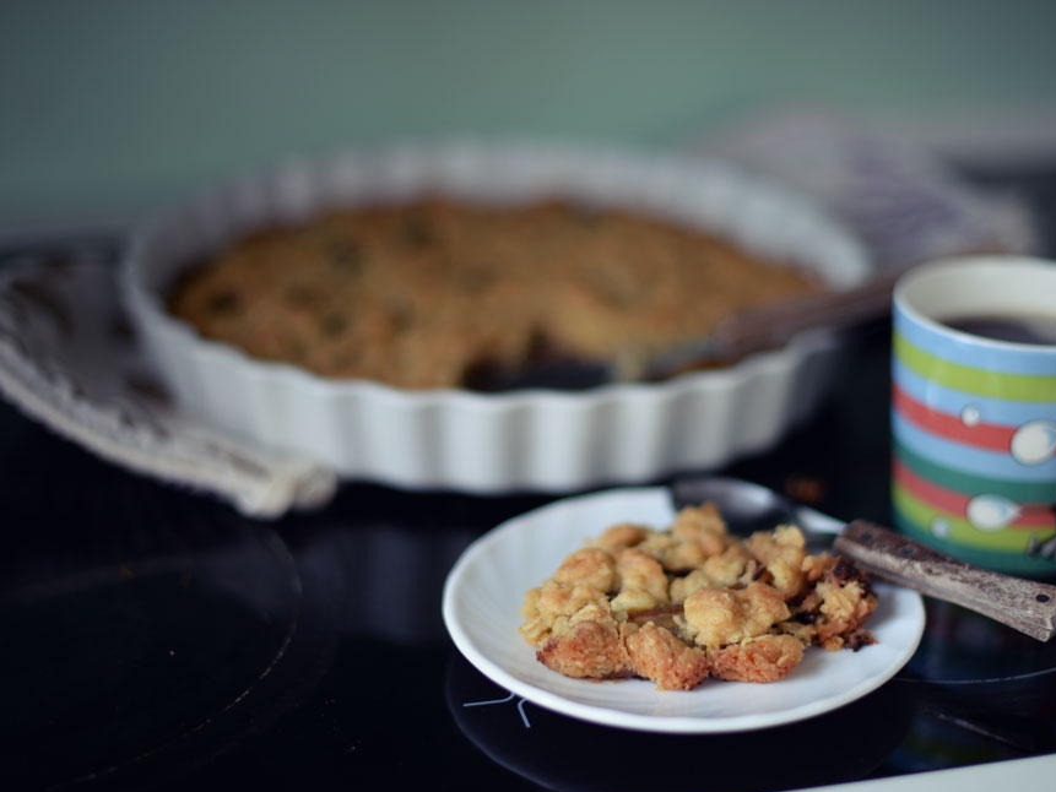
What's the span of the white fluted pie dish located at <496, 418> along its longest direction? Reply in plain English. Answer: I'd guess 0.252 metres.
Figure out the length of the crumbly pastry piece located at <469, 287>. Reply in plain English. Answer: close to 0.264 metres
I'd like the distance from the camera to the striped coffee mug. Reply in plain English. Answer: Somewhere near 0.516 metres.
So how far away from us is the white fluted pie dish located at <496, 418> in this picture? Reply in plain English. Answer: The depth is 0.567 metres.
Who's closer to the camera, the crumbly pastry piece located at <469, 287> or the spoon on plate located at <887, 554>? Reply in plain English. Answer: The spoon on plate is the nearer one.
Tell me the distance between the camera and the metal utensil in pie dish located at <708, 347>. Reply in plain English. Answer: Approximately 0.643 metres.
